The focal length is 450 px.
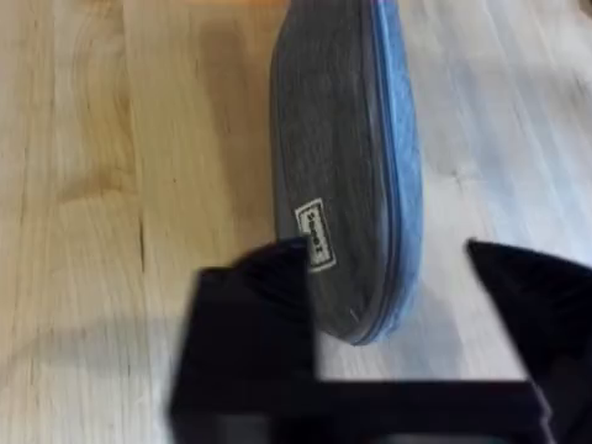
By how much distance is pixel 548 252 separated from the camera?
305 millimetres

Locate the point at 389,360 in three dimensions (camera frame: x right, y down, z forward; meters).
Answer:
(0.055, 0.082, 0.265)

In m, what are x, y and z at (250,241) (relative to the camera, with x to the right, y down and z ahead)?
(-0.028, 0.012, 0.274)

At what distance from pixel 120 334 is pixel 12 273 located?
0.229 feet

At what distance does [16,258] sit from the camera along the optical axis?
0.822 ft

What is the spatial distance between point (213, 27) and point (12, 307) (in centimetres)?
22.3

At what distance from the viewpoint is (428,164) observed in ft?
1.025

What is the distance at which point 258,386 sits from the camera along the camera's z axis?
4.04 inches

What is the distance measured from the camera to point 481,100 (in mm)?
337

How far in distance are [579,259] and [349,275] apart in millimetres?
195

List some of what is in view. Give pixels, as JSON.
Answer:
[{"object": "bag", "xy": [341, 162]}]

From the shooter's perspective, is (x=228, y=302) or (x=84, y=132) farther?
(x=84, y=132)

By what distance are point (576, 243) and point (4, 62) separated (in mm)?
400

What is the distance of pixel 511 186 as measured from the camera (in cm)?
31.7

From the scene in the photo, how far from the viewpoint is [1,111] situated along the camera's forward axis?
0.910 feet

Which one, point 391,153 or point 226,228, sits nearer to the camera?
point 391,153

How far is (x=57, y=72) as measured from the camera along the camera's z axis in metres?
0.292

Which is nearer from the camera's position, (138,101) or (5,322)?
(5,322)
